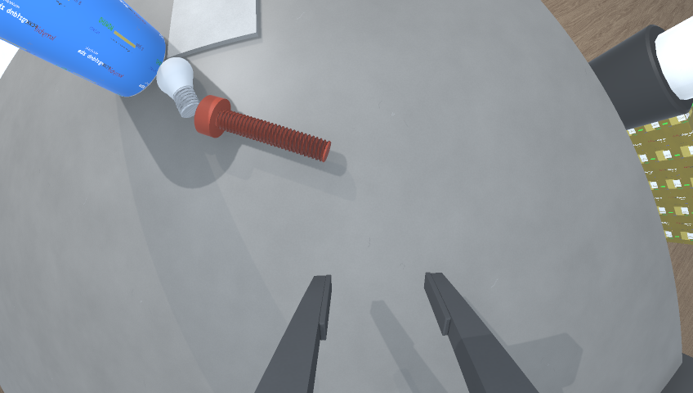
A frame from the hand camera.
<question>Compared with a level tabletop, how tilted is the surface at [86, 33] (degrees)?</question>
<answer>90</answer>
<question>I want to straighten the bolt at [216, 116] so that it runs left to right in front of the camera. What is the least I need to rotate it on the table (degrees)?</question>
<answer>19</answer>
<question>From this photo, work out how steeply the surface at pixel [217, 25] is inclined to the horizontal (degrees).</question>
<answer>0</answer>
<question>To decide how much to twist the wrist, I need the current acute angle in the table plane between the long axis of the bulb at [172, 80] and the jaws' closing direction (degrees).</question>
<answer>58</answer>
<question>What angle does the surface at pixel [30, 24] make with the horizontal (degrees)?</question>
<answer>90</answer>
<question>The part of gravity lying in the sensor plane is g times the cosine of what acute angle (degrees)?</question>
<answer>88</answer>
